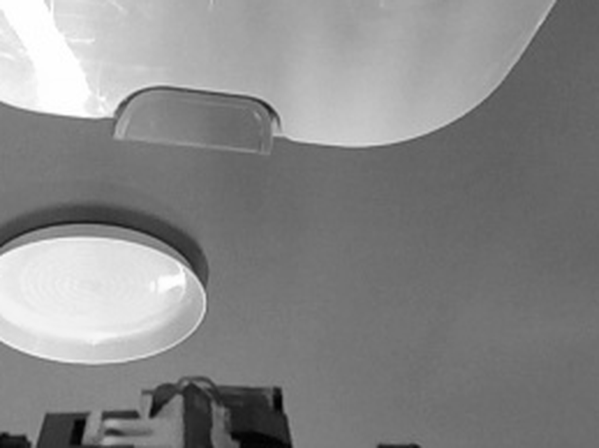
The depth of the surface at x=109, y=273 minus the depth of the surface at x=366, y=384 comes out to -20 cm.
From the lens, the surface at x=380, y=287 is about 75 cm away.
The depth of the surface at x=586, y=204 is 68 cm.
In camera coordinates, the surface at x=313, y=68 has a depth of 34 cm.
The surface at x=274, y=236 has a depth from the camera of 68 cm.
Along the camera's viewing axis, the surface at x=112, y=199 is 63 cm out.
